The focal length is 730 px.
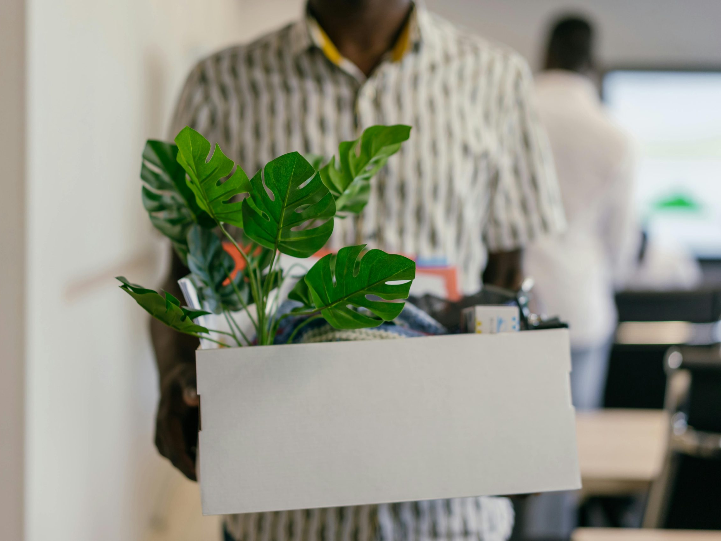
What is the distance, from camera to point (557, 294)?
6.00 ft

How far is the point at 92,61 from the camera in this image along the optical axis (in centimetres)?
113

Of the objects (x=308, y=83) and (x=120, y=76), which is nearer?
(x=308, y=83)

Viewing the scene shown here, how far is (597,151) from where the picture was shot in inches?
71.5

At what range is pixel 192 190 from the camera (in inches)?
20.7

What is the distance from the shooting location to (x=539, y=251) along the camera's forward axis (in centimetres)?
183

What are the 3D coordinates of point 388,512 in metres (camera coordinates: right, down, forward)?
(0.03, 0.26, 0.79)

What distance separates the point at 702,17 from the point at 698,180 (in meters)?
0.89

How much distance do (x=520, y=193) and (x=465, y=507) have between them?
1.25 feet

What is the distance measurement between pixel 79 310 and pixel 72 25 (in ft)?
1.35

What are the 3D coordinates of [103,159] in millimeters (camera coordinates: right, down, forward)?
(-430, -186, 1217)

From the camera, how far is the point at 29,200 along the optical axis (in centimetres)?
84

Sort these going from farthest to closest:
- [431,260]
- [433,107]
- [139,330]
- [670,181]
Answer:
[670,181]
[139,330]
[433,107]
[431,260]

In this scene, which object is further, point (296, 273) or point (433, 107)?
point (433, 107)

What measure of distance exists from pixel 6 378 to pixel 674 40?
153 inches

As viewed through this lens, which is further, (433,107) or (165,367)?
(433,107)

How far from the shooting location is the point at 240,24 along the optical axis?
3.89 meters

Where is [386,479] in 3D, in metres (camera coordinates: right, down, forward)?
(0.02, 0.14, 0.47)

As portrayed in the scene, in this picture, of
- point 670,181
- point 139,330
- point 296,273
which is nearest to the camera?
point 296,273

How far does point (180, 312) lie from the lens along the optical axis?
443 millimetres

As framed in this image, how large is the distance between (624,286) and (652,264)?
0.22 metres

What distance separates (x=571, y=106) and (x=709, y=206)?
7.24ft

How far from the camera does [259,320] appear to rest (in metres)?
0.51
